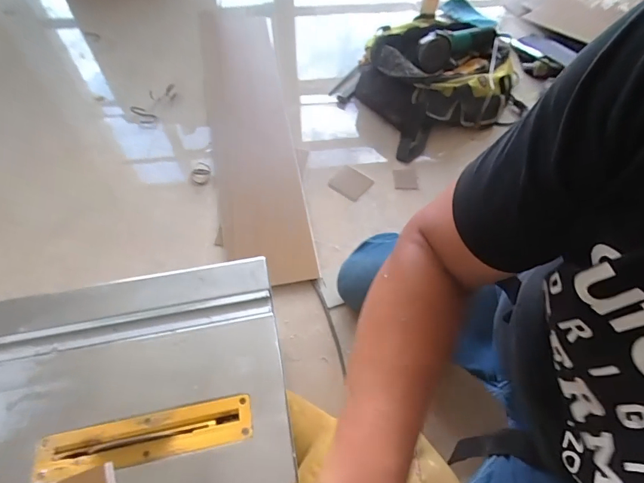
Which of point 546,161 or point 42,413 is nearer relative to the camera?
point 546,161

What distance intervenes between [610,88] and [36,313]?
0.652 metres

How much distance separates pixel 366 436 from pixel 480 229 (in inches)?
6.94

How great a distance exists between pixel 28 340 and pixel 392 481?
0.500 meters

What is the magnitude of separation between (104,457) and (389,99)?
104.4cm

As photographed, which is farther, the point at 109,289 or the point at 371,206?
the point at 371,206

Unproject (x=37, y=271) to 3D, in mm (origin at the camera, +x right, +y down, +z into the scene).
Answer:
(-648, 67, 859)

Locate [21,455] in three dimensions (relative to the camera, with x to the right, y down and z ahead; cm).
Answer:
(-34.2, 24.4, 42.8)

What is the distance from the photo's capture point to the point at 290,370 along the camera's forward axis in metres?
0.752

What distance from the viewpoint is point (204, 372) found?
18.90 inches

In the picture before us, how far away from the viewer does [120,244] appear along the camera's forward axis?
0.898 meters

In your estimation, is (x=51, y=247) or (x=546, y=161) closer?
(x=546, y=161)

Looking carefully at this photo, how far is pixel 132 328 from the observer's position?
509 mm

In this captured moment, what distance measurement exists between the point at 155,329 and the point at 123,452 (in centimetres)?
14.5

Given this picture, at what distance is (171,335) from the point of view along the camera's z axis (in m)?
0.504

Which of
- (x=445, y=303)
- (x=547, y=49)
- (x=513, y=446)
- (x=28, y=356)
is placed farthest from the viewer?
(x=547, y=49)

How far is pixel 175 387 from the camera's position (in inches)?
18.40

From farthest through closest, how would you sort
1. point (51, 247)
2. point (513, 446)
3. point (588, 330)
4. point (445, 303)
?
point (51, 247) > point (513, 446) > point (445, 303) > point (588, 330)

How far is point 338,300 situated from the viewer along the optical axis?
0.838 m

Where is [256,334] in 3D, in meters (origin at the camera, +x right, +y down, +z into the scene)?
(-0.088, 0.125, 0.508)

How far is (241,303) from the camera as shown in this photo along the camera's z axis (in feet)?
1.746

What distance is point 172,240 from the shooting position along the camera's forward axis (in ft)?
2.985

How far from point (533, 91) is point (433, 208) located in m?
1.280
